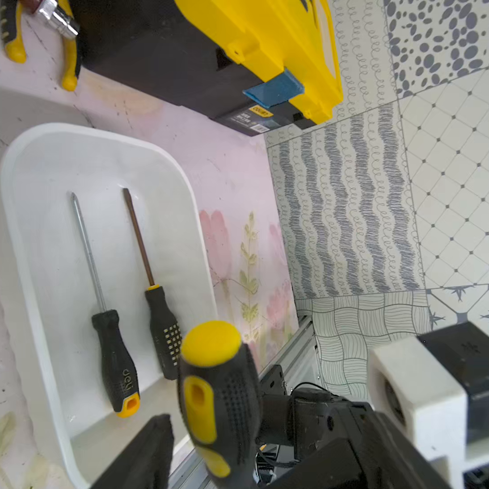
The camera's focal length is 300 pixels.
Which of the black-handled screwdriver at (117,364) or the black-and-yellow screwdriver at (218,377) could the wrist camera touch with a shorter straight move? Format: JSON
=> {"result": "the black-and-yellow screwdriver"}
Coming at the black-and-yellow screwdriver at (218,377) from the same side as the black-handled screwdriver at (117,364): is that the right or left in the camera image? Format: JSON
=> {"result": "left"}
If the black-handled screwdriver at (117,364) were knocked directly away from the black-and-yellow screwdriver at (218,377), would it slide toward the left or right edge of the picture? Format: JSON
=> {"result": "left"}
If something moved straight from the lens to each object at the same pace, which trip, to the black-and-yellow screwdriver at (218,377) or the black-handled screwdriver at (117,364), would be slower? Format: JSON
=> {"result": "the black-handled screwdriver"}
